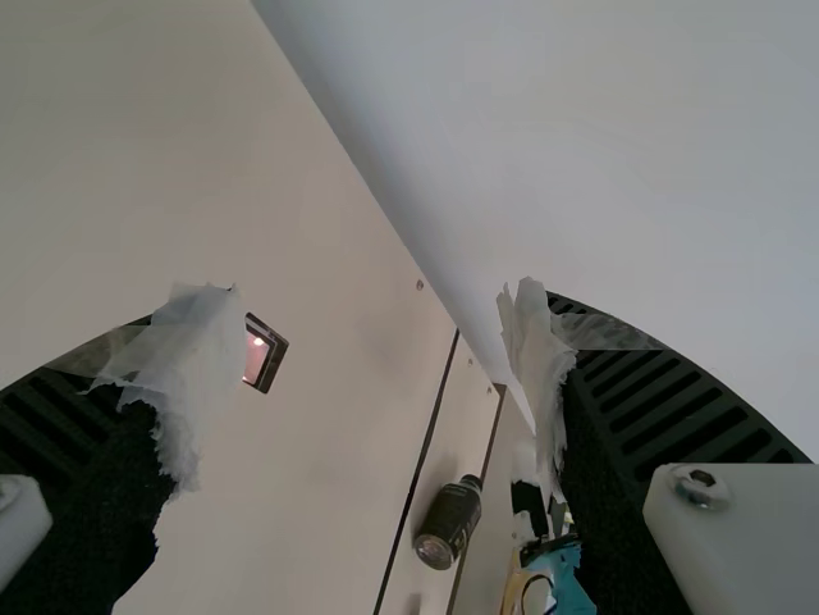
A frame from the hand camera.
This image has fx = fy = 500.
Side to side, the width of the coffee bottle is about 7.7 centimetres.
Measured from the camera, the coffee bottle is 74.8 centimetres away.
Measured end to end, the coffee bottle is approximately 16.9 centimetres.
